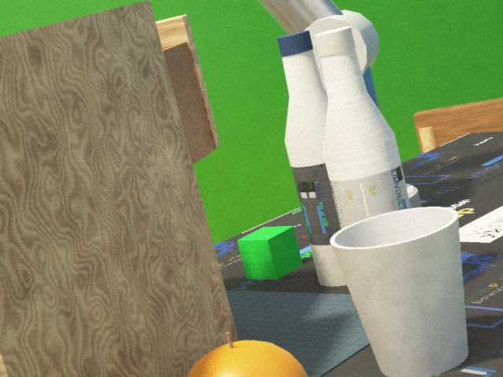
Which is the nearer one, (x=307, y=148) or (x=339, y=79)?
(x=339, y=79)

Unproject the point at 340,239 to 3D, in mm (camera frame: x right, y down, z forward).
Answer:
(64, 37, 787)

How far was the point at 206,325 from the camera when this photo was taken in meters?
0.797

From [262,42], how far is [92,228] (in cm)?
358.0

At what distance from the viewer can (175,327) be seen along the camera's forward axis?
2.452ft

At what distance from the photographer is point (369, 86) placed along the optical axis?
3.731 ft

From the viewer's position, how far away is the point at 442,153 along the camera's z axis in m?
1.485

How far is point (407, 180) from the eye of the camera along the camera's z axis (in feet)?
4.517

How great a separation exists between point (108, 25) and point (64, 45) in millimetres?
68

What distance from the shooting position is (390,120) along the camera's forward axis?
437.1cm

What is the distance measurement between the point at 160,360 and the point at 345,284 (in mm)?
325

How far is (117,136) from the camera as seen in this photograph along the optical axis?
714 mm

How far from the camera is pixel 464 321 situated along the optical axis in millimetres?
766

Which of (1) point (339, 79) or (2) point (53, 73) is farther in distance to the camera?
(1) point (339, 79)

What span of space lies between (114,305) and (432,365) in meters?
0.228

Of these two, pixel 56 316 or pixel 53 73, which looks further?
pixel 53 73

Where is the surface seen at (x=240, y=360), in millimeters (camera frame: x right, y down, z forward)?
(-6, 102, 655)

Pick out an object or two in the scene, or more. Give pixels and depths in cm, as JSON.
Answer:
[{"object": "block", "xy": [269, 252], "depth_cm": 107.8}]
